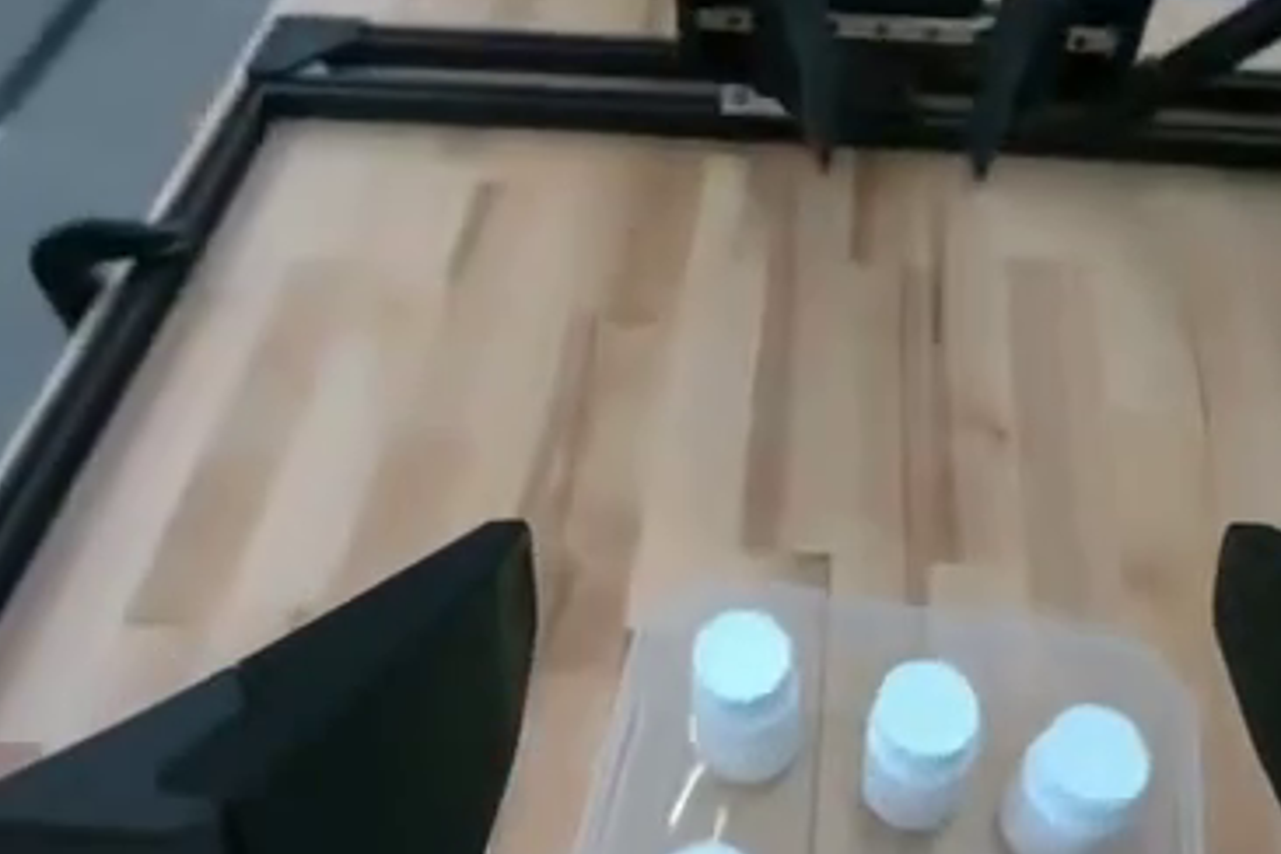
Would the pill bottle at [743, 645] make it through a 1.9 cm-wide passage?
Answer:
No.
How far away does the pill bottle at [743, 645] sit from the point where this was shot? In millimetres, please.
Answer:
The pill bottle at [743, 645] sits about 446 mm away.
